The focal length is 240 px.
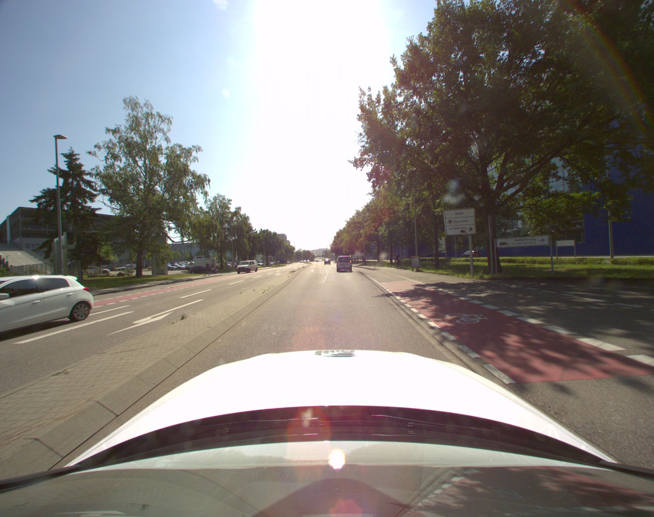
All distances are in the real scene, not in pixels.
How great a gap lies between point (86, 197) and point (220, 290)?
28624mm

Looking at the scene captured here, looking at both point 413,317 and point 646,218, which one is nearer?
point 413,317

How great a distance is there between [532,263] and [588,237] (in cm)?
1645

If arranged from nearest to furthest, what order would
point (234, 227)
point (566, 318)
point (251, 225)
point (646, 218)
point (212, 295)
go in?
1. point (566, 318)
2. point (212, 295)
3. point (646, 218)
4. point (234, 227)
5. point (251, 225)

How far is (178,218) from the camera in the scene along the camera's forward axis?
27946mm

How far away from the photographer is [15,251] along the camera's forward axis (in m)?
72.5

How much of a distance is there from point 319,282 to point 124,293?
1292cm

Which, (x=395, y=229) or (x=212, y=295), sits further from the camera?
(x=395, y=229)

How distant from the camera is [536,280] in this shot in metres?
10.7

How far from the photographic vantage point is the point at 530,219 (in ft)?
57.4

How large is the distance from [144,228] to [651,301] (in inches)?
1404

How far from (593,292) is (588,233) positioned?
1364 inches

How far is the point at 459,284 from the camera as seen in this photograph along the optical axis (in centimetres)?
1064

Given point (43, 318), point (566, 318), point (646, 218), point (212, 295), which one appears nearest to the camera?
point (566, 318)

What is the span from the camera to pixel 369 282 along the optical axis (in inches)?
595

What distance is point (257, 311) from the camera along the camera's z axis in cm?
695

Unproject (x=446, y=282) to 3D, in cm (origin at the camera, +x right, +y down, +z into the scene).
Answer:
(557, 119, 1185)

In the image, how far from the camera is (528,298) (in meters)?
6.88

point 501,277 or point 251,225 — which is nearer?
point 501,277

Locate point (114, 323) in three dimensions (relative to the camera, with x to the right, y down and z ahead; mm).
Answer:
(-5874, 1780, 6618)

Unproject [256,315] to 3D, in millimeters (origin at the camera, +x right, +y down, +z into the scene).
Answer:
(-2037, 1551, 6612)

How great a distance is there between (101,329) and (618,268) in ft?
78.4

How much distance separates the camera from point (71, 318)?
7277mm
